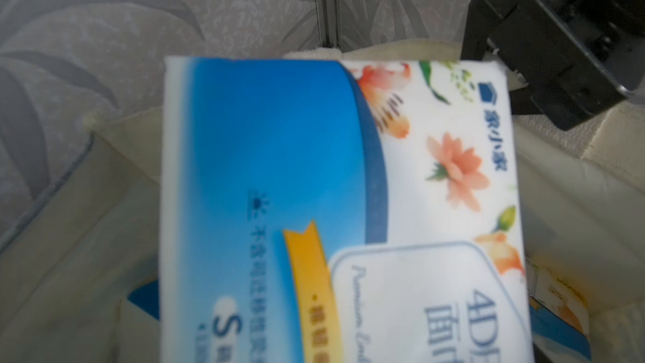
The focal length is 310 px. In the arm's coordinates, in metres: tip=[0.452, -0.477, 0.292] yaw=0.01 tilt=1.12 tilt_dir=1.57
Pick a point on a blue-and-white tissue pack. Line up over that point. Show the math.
Blue-and-white tissue pack: at (344, 237)
Going straight down, the gripper lands at: (368, 328)
Gap right in the image ≈ -0.006 m
Gap up in the image ≈ 0.006 m
Image right, in the arm's axes = (cos(yaw), sin(yaw)) = (cos(0.01), sin(0.01)) = (1.000, 0.010)
Image up, in the arm's axes = (-sin(yaw), cos(yaw)) = (-0.010, 1.000)
Move = gap right · image right + gap up · image up = -0.006 · (1.000, 0.010) + 0.006 · (-0.010, 1.000) = (-0.006, 0.006) m
New position = tip + move = (0.452, -0.477) + (-0.006, 0.006) = (0.446, -0.471) m
Distance to move = √((-0.006)² + 0.006²) = 0.008 m
Lined up before moving (within 0.02 m)? 0.008 < 0.02, so yes
